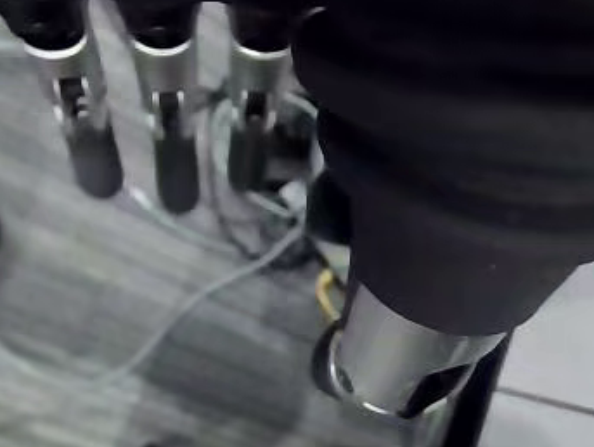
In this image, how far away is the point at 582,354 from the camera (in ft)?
2.410

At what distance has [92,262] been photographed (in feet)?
1.938

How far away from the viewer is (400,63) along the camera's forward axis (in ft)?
0.234

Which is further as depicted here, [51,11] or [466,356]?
[466,356]

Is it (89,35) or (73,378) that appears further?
(73,378)

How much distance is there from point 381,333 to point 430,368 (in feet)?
0.060

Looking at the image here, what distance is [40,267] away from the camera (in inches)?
22.16

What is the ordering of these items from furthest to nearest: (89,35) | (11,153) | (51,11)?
(11,153), (89,35), (51,11)

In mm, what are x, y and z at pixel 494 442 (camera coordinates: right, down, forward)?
(275, 310, 764)

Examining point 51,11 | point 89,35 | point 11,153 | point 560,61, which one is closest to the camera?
point 560,61

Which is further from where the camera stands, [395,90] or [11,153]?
[11,153]

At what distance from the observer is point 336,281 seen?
722 millimetres

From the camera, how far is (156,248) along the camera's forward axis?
62.7 centimetres

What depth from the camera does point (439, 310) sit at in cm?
11.4

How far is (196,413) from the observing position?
0.629 m

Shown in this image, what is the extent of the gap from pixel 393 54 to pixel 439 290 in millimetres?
53

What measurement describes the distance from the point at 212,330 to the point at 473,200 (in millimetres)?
596

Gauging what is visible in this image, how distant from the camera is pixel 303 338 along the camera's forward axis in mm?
707

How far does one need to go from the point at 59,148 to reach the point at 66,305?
0.185m

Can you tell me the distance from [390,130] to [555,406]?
76.4 centimetres

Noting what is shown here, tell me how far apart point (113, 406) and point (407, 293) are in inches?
22.20

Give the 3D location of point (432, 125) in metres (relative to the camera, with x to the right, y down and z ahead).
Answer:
(0.018, -0.013, 0.075)

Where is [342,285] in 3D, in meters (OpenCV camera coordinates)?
(0.060, 0.085, 0.726)
